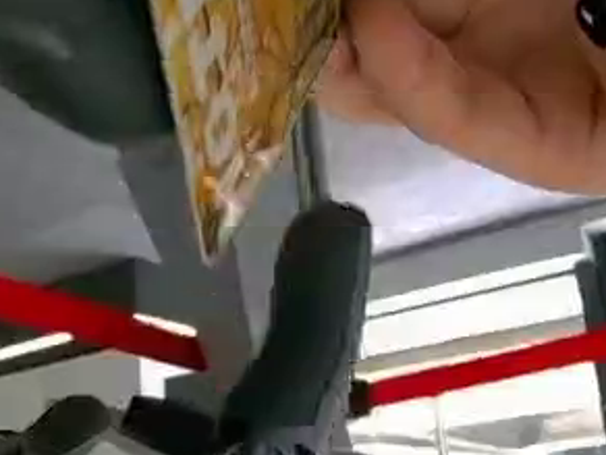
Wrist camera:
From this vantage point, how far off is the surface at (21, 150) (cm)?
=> 238.7 cm.
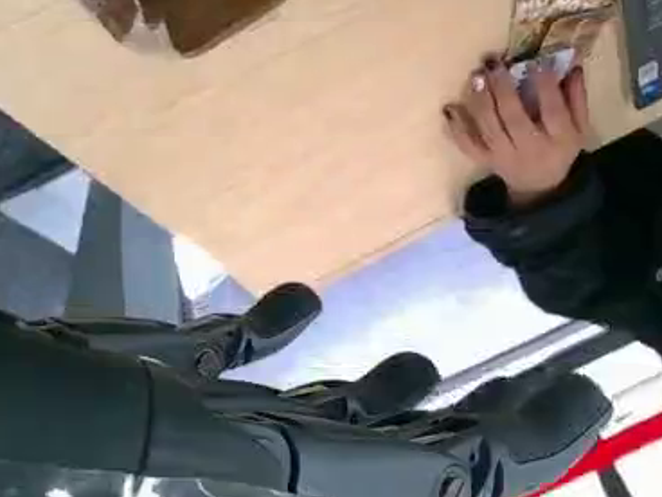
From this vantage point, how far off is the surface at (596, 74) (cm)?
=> 58.2 cm.
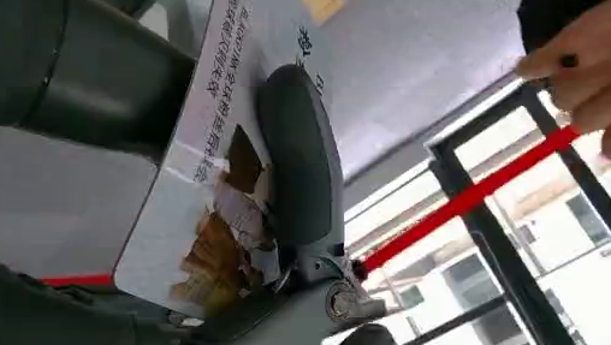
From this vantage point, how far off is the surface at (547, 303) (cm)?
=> 294.1 cm.
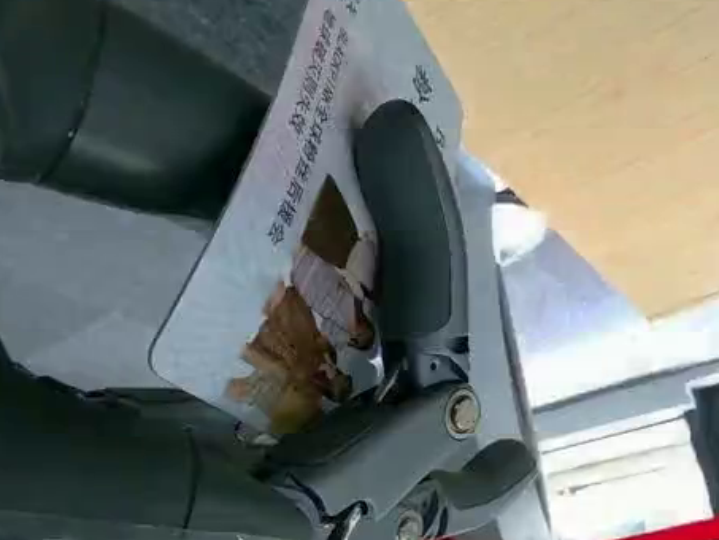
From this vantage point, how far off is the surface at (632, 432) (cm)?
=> 333.8 cm.
